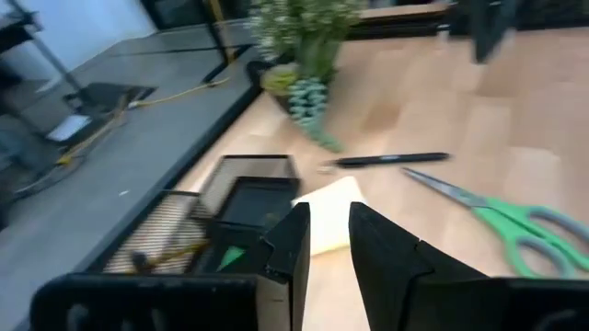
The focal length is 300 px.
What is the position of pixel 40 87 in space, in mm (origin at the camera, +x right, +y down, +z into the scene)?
(-3075, -968, 3538)

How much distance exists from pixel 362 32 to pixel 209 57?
2.92m

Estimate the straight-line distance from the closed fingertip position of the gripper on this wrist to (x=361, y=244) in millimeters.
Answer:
22

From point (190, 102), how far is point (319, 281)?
251.2 cm

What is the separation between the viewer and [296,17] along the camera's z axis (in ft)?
1.44

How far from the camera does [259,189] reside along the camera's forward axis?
1.352ft

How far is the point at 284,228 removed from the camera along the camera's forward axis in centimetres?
8.3

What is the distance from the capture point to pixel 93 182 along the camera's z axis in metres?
2.06

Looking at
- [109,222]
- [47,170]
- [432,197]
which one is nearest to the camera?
[432,197]

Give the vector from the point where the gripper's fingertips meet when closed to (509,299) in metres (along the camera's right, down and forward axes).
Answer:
(0.015, -0.003, -0.074)

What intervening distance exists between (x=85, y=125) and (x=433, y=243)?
3309mm

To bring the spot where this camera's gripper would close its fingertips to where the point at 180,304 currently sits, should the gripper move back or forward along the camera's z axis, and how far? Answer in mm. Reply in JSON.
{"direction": "back", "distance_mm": 75}

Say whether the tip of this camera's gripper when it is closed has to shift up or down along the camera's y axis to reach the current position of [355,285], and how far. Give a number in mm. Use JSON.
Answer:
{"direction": "down", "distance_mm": 94}

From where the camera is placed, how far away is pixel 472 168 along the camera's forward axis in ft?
1.13

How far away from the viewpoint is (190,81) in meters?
2.87

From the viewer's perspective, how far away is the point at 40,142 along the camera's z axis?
2.72 m

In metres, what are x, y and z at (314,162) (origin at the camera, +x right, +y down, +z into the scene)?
(0.024, -0.009, 0.425)

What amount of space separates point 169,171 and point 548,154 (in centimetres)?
51.2

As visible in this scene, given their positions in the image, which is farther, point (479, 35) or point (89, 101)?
point (89, 101)

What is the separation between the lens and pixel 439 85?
0.47m

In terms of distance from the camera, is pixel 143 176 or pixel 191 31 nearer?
pixel 143 176

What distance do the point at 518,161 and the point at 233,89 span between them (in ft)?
7.77

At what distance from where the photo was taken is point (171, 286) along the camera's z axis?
35 millimetres

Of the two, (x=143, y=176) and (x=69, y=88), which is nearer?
(x=143, y=176)

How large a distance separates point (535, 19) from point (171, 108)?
2538mm

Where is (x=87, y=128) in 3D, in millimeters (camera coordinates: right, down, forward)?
(-1928, -371, 2719)

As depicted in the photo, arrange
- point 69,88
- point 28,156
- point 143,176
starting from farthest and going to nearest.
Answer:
point 69,88
point 28,156
point 143,176
